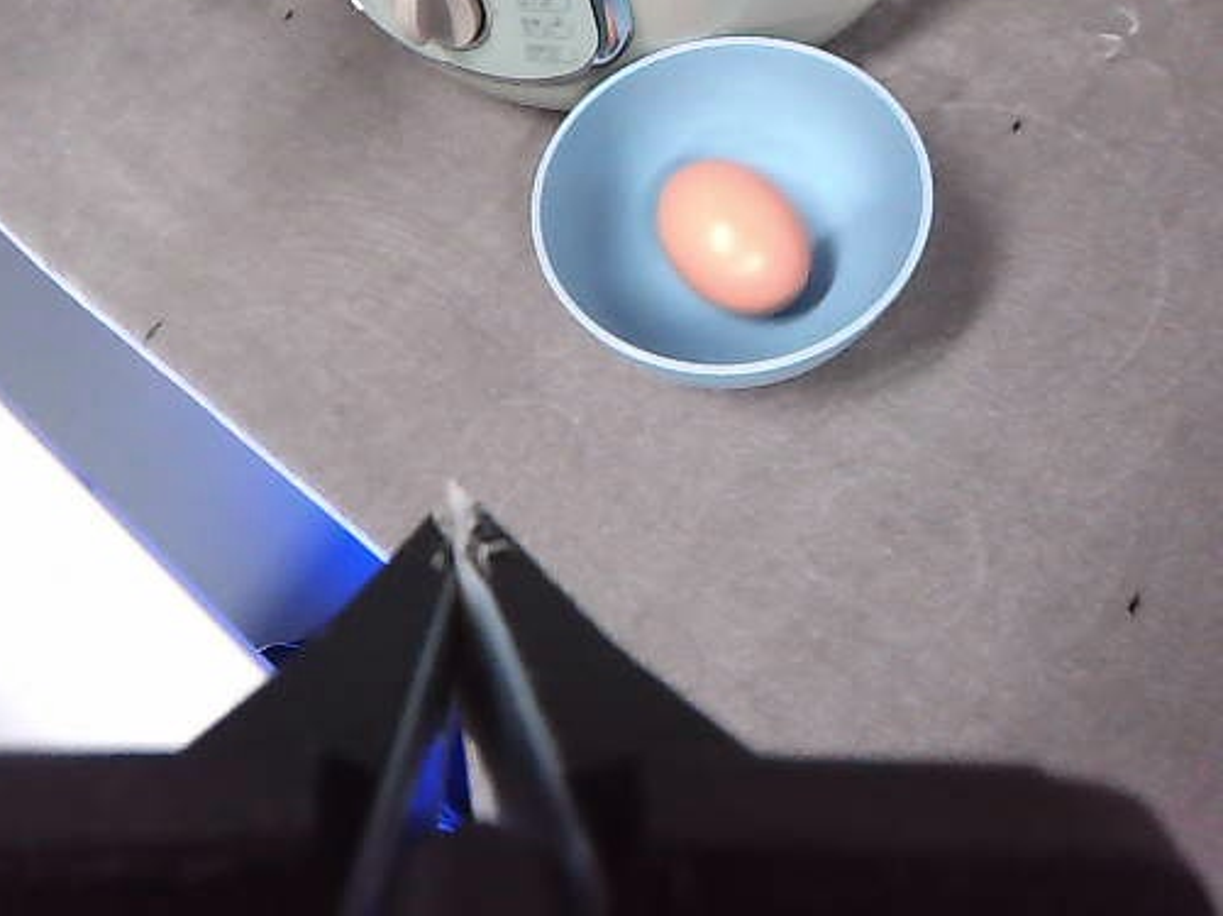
the egg at (731, 233) depth estimate ... 35.2 centimeters.
distance the bowl at (779, 108) to the egg at (731, 233) ... 5.2 centimeters.
the egg at (731, 233) width ... 5.7 centimeters.
the bowl at (779, 108) camera range ... 37.1 centimeters.
